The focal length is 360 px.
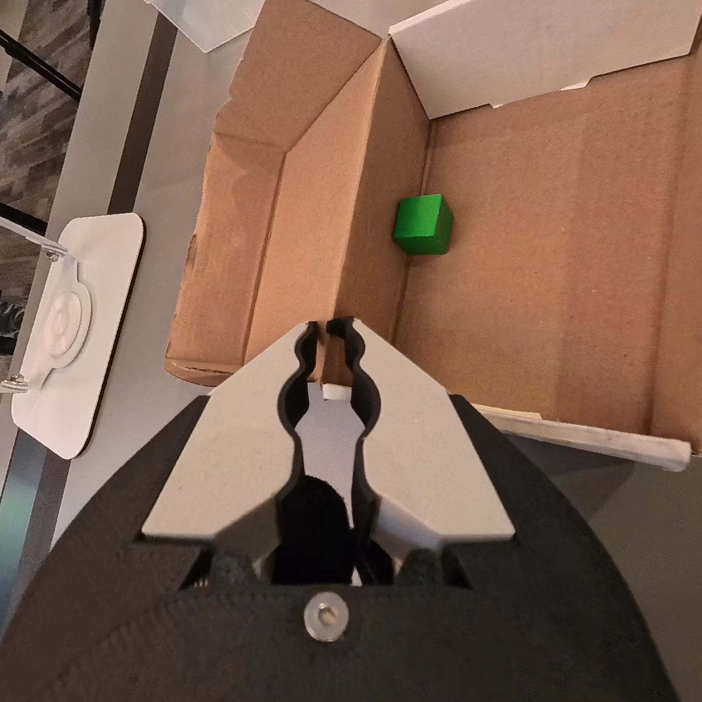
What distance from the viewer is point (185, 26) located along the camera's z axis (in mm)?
297

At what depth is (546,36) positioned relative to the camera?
15.0 centimetres

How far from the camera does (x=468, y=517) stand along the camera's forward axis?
66 millimetres

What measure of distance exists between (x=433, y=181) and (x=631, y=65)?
83 millimetres

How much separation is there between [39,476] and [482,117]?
0.447m

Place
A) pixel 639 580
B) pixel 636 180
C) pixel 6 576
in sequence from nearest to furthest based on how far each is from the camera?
1. pixel 639 580
2. pixel 636 180
3. pixel 6 576

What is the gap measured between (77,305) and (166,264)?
0.116 meters

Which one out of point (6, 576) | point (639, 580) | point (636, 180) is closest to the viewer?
point (639, 580)

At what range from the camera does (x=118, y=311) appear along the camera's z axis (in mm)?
306

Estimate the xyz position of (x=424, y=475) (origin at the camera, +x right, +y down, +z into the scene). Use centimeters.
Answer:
(1.4, 2.5, 7.4)

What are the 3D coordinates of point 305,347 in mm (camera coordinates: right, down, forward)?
(-16, -1, 119)

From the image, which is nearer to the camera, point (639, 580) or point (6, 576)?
point (639, 580)

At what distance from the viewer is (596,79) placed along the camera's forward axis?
0.164 metres

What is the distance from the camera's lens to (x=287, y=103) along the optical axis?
0.197 metres

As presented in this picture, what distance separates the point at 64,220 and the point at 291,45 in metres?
0.382

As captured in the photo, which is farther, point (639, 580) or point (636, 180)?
point (636, 180)

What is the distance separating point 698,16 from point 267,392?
0.631 feet

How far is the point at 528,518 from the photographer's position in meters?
0.066

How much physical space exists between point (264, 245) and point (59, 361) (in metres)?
0.255

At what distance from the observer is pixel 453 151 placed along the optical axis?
19.1 centimetres

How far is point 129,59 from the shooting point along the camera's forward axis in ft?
1.308

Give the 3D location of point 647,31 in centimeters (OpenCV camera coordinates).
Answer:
(10.7, -11.5, 14.4)
